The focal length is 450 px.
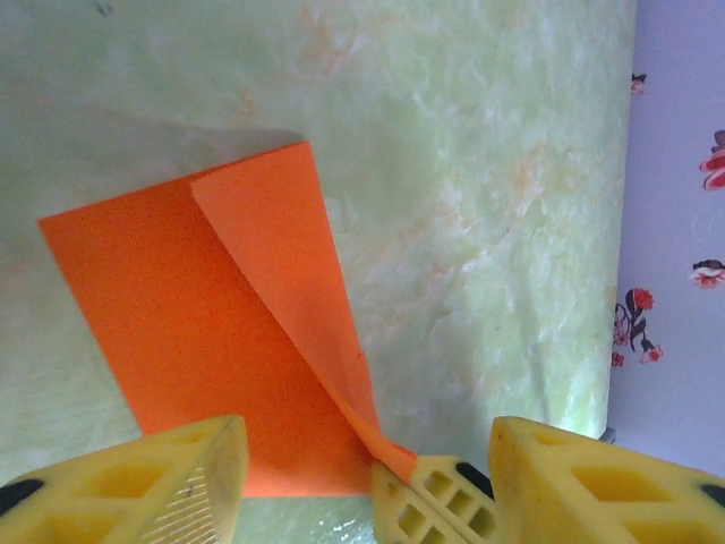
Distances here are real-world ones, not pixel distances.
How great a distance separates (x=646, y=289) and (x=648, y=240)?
66 mm

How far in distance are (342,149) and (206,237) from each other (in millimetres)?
77

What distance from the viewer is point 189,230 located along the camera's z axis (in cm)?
14.9

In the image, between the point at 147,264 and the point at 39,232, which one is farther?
the point at 147,264

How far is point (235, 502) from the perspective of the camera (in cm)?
8.9

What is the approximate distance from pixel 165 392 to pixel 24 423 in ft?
0.125

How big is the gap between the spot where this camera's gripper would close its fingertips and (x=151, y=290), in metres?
0.086

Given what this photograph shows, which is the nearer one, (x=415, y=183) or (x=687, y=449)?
(x=415, y=183)

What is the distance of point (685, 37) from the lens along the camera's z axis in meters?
0.554

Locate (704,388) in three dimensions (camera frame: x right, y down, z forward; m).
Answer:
(0.436, 0.149, 0.562)

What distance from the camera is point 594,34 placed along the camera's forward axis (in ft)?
1.435

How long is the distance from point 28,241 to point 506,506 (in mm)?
133

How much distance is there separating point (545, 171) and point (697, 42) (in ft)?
1.218

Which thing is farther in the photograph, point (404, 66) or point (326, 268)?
point (404, 66)

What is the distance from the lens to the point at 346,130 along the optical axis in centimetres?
20.0

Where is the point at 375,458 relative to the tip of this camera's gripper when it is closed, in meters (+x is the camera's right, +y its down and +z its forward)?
(0.005, 0.060, 0.119)

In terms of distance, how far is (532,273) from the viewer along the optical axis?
36.9 centimetres

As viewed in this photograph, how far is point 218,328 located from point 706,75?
662 mm

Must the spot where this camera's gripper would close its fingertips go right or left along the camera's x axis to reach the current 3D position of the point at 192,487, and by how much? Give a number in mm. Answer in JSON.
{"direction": "left", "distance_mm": 27}

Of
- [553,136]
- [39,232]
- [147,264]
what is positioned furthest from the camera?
[553,136]

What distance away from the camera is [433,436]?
276 mm

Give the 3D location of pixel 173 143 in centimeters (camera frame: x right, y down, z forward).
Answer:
(-6.1, -4.2, 14.4)

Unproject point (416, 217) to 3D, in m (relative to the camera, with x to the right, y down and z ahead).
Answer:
(0.029, -0.030, 0.244)

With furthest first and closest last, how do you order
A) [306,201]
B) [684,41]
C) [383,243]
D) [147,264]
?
[684,41] > [383,243] > [306,201] > [147,264]

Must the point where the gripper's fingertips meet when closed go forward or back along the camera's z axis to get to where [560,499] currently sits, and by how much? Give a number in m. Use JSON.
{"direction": "back", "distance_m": 0.032}

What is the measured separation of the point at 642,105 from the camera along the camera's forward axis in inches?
23.16

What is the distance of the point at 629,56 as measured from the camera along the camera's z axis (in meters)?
0.538
